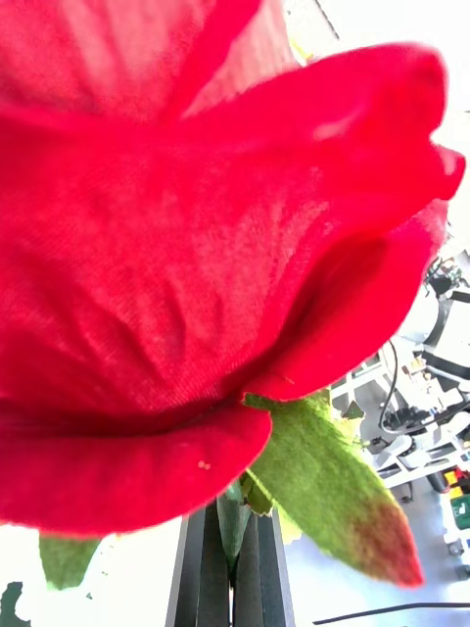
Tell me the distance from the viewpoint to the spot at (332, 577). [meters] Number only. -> 2.044
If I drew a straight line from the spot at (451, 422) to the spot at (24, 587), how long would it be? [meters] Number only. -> 2.261
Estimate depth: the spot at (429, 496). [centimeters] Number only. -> 417.0
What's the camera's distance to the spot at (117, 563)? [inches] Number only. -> 13.1
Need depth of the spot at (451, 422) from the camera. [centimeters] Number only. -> 208.6
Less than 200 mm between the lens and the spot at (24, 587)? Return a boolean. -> false
